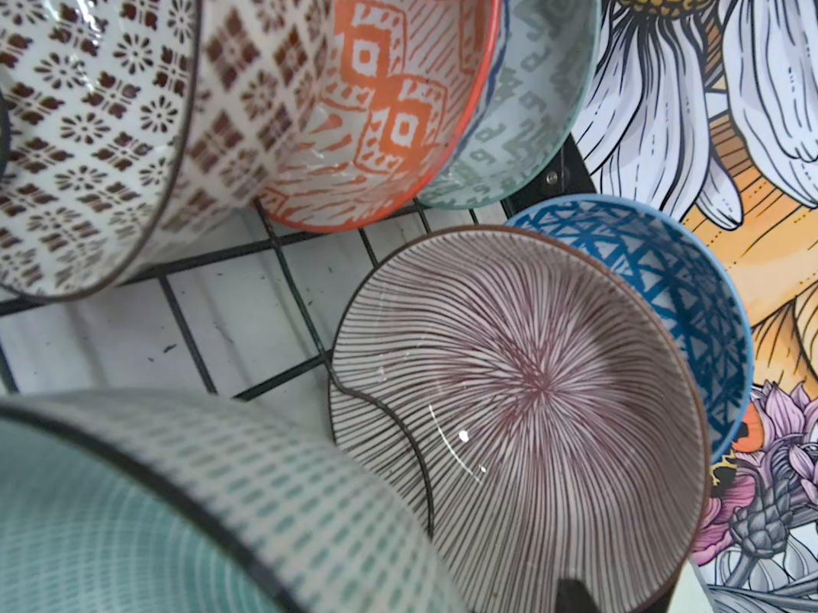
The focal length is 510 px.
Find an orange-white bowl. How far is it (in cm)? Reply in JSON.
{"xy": [389, 55], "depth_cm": 18.4}
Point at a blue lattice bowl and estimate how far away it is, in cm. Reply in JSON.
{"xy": [675, 276], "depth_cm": 20.7}
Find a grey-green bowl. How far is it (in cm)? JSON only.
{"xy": [532, 32], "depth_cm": 19.9}
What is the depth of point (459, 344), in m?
0.19
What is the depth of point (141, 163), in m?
0.13
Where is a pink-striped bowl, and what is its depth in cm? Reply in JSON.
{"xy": [516, 418], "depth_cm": 19.2}
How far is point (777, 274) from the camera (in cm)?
30.4
